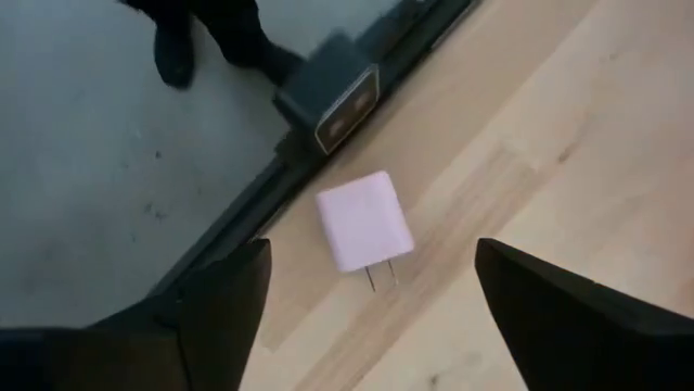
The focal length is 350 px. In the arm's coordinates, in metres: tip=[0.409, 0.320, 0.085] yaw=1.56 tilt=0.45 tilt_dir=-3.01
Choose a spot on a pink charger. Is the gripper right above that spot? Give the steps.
Pink charger: pixel (363, 221)
Where the gripper would land: (376, 241)
Gap right in the picture ≈ -0.006 m
Gap up in the picture ≈ 0.010 m
Picture right, in the arm's axes = (cos(yaw), sin(yaw)) = (cos(1.56), sin(1.56)) = (0.011, 1.000)
Picture up, in the arm's axes = (-sin(yaw), cos(yaw)) = (-1.000, 0.011)
Move = gap right × picture right + gap up × picture up = -0.006 × (0.011, 1.000) + 0.010 × (-1.000, 0.011) = (-0.010, -0.006) m
New position = tip + move = (0.409, 0.320) + (-0.010, -0.006) = (0.399, 0.314) m
Length of the move = √((-0.010)² + (-0.006)²) = 0.012 m
Lined up (within 0.02 m)? 0.012 < 0.02, so yes
